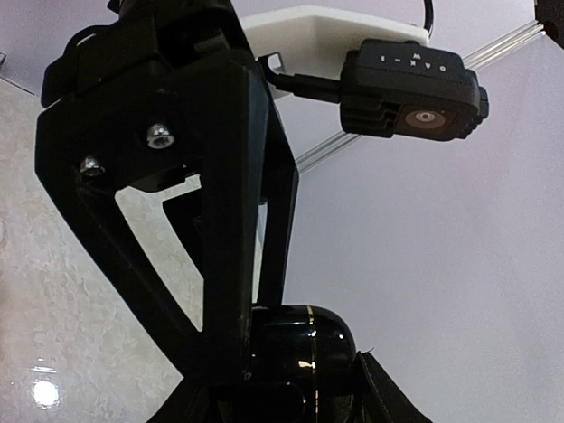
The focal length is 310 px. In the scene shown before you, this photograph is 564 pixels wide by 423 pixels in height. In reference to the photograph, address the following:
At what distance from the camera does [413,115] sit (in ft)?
0.33

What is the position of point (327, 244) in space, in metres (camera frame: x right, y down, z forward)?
(0.106, 0.077, 0.711)

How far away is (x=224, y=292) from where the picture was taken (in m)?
0.07

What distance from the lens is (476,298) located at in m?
0.48

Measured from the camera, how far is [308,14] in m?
0.09

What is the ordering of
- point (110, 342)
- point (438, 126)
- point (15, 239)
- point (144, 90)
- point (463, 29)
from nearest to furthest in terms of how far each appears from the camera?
point (144, 90) → point (438, 126) → point (15, 239) → point (110, 342) → point (463, 29)

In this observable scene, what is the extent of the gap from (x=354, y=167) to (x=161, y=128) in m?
0.70

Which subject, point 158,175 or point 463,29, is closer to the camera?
point 158,175

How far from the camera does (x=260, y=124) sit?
0.07 meters

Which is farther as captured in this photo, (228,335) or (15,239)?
(15,239)

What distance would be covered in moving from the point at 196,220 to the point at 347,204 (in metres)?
0.60

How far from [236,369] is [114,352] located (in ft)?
1.29

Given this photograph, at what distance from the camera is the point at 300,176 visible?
82.5cm

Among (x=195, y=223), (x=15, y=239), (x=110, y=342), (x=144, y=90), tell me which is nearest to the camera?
(x=144, y=90)

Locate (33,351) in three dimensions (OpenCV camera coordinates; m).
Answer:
(-0.299, 0.168, 0.260)

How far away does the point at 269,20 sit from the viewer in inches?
3.62

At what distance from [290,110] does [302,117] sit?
0.128 feet

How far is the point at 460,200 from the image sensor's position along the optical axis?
557mm

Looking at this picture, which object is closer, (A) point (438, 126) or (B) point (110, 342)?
(A) point (438, 126)

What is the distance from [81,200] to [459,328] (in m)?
0.60

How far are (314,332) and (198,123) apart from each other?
0.202 ft

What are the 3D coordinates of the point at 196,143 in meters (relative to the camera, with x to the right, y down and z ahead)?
(-0.019, -0.015, 0.066)

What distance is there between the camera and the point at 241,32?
0.08 meters
